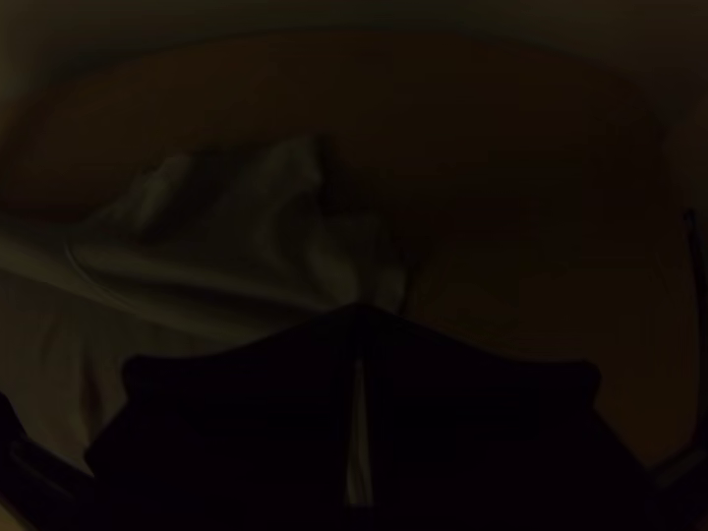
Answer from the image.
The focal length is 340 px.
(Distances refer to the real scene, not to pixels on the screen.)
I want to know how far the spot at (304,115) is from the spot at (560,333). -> A straight line from the spot at (304,115) to the spot at (560,333) would be 9.6 inches long.
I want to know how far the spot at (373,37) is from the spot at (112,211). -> A straight line from the spot at (373,37) to the spot at (112,211) would be 10.3 inches long.
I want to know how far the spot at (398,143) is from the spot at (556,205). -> A straight line from the spot at (398,143) to the spot at (556,205) would be 5.0 inches long.
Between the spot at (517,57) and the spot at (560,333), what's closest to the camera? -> Between the spot at (517,57) and the spot at (560,333), the lens is nearest to the spot at (560,333).
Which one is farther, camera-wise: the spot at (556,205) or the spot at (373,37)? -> Comparing how far the spot at (556,205) and the spot at (373,37) are from the camera, the farther is the spot at (373,37).
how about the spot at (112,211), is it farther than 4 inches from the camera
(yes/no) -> yes
